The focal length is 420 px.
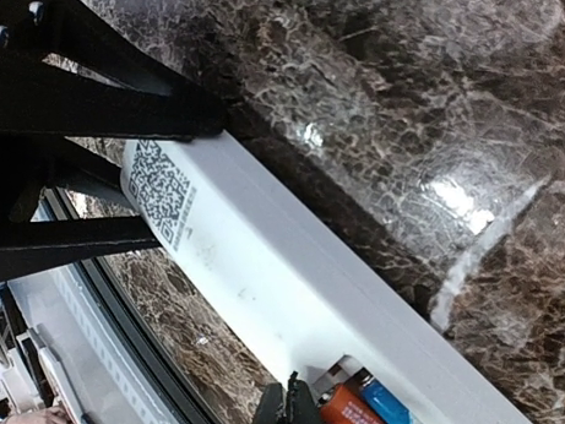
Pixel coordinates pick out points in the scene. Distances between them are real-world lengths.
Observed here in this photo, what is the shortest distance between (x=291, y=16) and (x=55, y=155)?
93 millimetres

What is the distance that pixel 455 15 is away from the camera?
0.068 m

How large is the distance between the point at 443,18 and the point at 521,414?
0.088 meters

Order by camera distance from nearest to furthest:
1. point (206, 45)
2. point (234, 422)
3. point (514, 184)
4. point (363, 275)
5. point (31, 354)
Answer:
point (514, 184), point (363, 275), point (206, 45), point (234, 422), point (31, 354)

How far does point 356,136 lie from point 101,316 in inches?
9.33

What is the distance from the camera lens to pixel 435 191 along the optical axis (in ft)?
0.272

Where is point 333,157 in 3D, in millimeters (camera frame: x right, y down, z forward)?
(12, -13, 98)

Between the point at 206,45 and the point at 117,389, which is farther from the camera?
the point at 117,389

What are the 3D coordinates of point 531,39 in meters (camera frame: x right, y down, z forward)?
(0.044, -0.029, 0.060)

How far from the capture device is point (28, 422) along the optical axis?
2.211 feet

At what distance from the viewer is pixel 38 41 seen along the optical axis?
3.98 inches

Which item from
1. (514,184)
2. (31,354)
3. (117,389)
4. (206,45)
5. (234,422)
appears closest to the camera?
(514,184)

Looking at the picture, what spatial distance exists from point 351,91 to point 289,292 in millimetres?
46

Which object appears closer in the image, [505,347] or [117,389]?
[505,347]

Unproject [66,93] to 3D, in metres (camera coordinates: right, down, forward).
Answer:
(-0.048, -0.026, 0.082)

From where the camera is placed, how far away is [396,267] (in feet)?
0.313

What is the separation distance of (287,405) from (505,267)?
0.053m

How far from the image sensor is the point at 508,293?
0.078 meters

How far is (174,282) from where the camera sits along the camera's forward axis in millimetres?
172

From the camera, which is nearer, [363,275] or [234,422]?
[363,275]

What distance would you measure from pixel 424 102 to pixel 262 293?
0.055 meters

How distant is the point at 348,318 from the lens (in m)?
0.085

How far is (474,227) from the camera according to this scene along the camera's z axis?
0.079m
